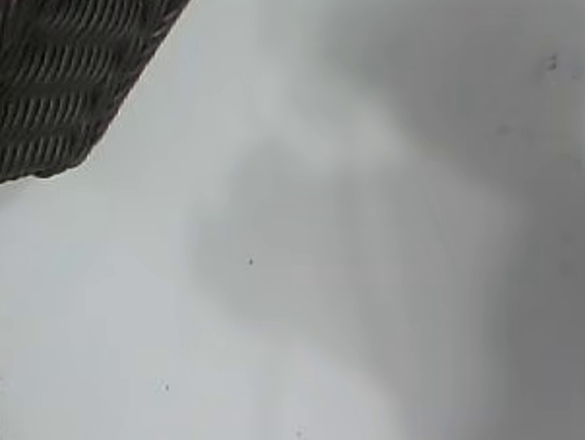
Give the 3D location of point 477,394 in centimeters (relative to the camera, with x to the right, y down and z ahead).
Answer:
(5.4, 5.0, 29.6)

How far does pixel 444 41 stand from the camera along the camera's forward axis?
1.039 feet

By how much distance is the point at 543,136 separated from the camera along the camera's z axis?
294 mm

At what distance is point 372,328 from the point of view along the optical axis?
0.316 m

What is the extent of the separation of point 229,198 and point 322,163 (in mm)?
39

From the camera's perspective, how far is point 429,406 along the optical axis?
30.3 centimetres

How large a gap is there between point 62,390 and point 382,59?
173 mm

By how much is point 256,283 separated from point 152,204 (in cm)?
5.7

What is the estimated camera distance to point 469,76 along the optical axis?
0.310m

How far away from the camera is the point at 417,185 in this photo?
314 millimetres

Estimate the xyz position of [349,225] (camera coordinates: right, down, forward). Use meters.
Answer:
(0.019, 0.002, 0.326)

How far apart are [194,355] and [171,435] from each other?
2.8cm

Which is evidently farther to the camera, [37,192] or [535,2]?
[37,192]

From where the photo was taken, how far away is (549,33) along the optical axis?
0.977 ft

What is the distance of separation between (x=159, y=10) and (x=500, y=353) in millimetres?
173

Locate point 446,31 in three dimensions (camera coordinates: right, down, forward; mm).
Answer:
(50, -61, 317)

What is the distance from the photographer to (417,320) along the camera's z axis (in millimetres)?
308

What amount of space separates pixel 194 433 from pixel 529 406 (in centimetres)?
11.8

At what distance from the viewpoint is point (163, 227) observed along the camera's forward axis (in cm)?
36.7
